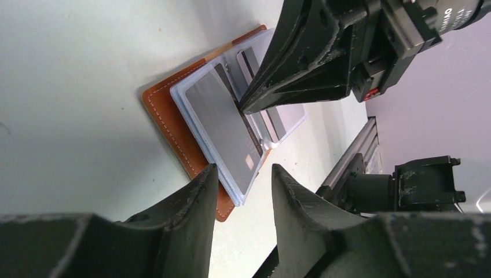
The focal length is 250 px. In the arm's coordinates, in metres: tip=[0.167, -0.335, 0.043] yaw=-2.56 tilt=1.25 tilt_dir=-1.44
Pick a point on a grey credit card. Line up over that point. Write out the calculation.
Grey credit card: at (210, 95)
Going straight down, the gripper lands at: (200, 170)
Offset right in the picture: about -0.004 m
Offset up in the picture: about 0.050 m
Picture right, in the arm's axes = (cos(yaw), sin(yaw)) = (cos(-2.56), sin(-2.56)) = (-0.836, -0.549)
Picture up, in the arm's axes = (-sin(yaw), cos(yaw)) = (0.549, -0.836)
Move = offset right * picture right + offset up * picture up = -0.004 * (-0.836, -0.549) + 0.050 * (0.549, -0.836) = (0.031, -0.040) m
Target = tip + move = (0.167, -0.335) + (0.031, -0.040) = (0.198, -0.375) m
Length of the move = sqrt(0.031^2 + (-0.040)^2) = 0.051 m
Lined up already (within 0.02 m)? 0.051 >= 0.02, so no
